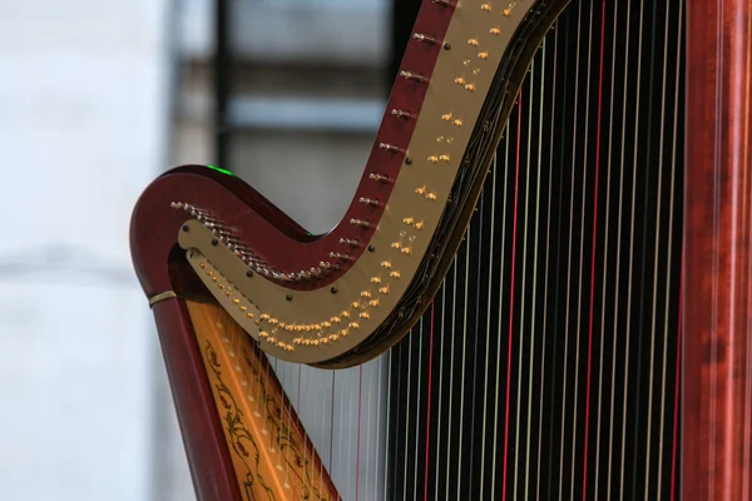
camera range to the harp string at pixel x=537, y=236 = 2.0 m
